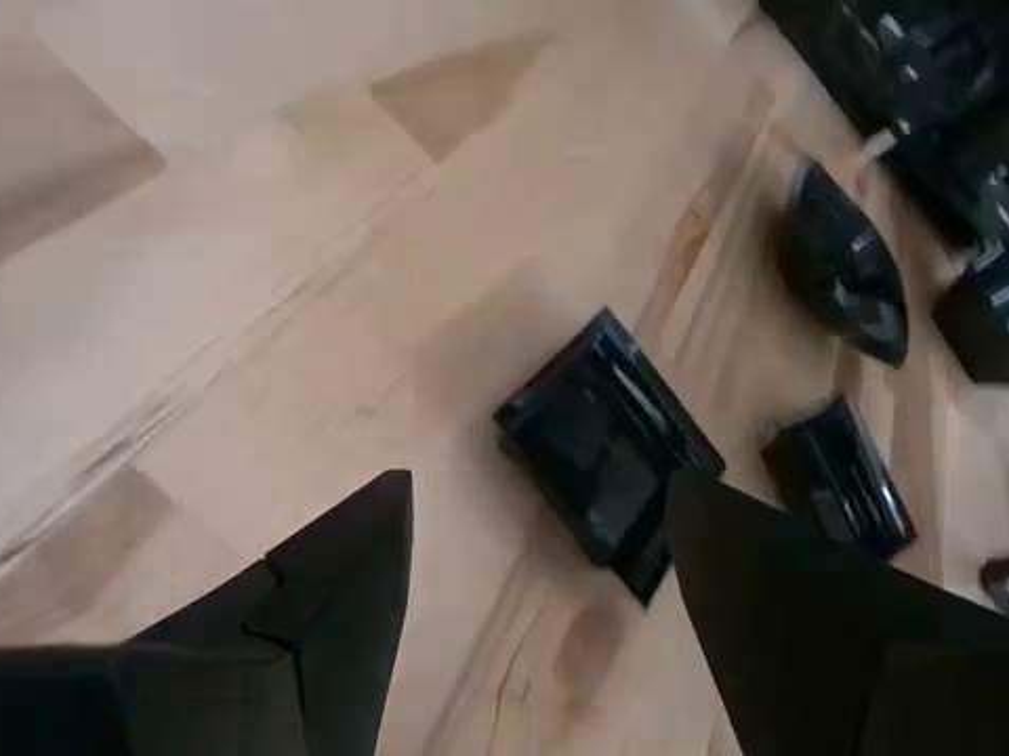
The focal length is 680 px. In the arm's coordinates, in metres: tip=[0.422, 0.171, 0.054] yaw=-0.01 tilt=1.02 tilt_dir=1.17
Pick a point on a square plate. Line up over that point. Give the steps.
Square plate: pixel (606, 446)
Spot straight below the gripper: (396, 575)
Offset right in the picture ~ 0.052 m
Offset up in the picture ~ 0.040 m
Picture right, in the arm's axes = (cos(yaw), sin(yaw)) = (cos(-0.01), sin(-0.01)) = (1.000, -0.010)
Picture up, in the arm's axes = (-sin(yaw), cos(yaw)) = (0.010, 1.000)
Move = offset right * picture right + offset up * picture up = 0.052 * (1.000, -0.010) + 0.040 * (0.010, 1.000) = (0.052, 0.039) m
New position = tip + move = (0.422, 0.171) + (0.052, 0.039) = (0.474, 0.210) m
Distance to move = sqrt(0.052**2 + 0.039**2) = 0.065 m
Lined up already (within 0.02 m)? 0.065 >= 0.02, so no
